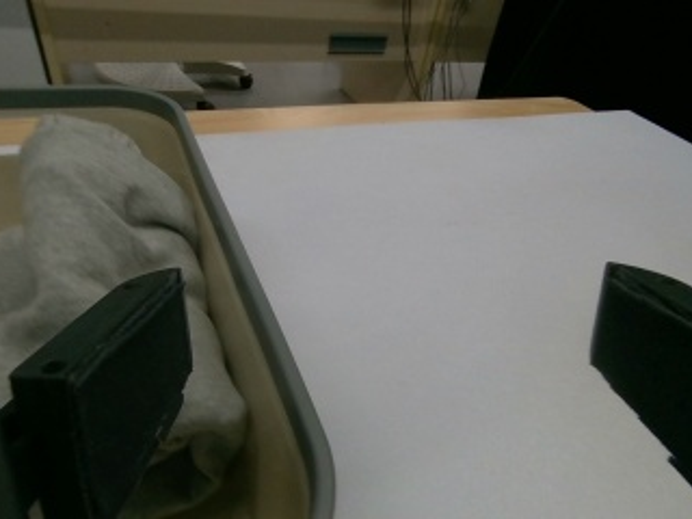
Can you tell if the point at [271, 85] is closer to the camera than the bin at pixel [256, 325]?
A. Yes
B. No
B
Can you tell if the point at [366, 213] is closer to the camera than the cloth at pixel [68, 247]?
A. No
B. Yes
A
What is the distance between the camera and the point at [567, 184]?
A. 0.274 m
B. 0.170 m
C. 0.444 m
C
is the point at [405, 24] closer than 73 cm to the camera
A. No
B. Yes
A
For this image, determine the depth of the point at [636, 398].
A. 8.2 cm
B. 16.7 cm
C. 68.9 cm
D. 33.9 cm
A
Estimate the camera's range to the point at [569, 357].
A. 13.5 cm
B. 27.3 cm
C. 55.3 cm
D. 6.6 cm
B
